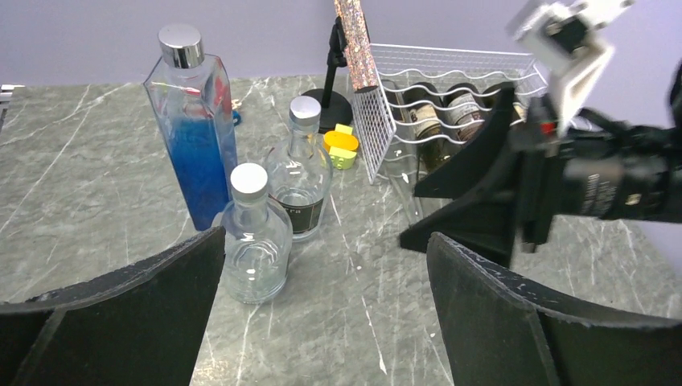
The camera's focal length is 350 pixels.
In this picture, how far from the camera is the dark label at pixel (304,215)?
(1) 1136 millimetres
(2) 469 millimetres
(3) 730 millimetres
(4) 302 millimetres
(2)
Right or left: which way to slide the gripper toward the blue bottle at pixel (188,82)?
(1) right
(2) left
(2)
What forward distance along the tool axis separates the fingertips from the silver cap at pixel (178,35)?
(1) 123 millimetres
(2) 76 millimetres
(3) 201 millimetres
(4) 329 millimetres
(3)
Give the horizontal offset in the image from the fingertips to the silver cap at pixel (178,35).
(1) left 130 millimetres
(2) right 130 millimetres
(1)
Give the horizontal offset in the image from the fingertips to the dark label at pixel (304,215).
(1) right 44 millimetres
(2) left 44 millimetres
(2)
What's the approach-axis offset to the blue bottle at pixel (188,82) from the fingertips?
(1) 400 millimetres
(2) 186 millimetres
(3) 86 millimetres
(4) 40 millimetres
(2)
